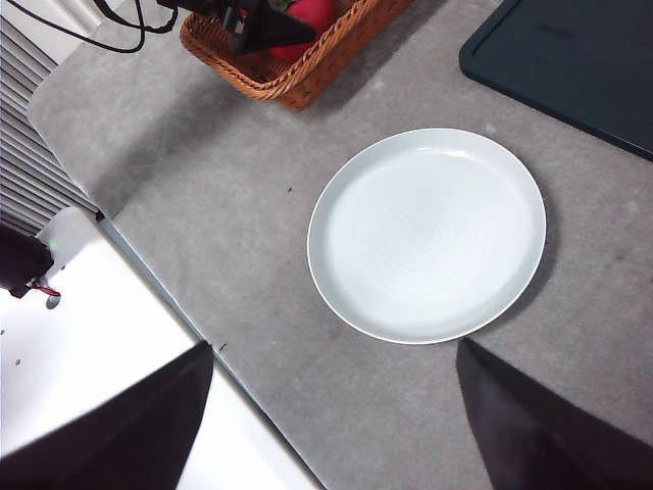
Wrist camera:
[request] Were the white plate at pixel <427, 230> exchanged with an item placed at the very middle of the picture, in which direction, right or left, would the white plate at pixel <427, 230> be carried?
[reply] left
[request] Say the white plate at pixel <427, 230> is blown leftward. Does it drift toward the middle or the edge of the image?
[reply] the middle
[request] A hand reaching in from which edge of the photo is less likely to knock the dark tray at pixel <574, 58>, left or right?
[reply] left
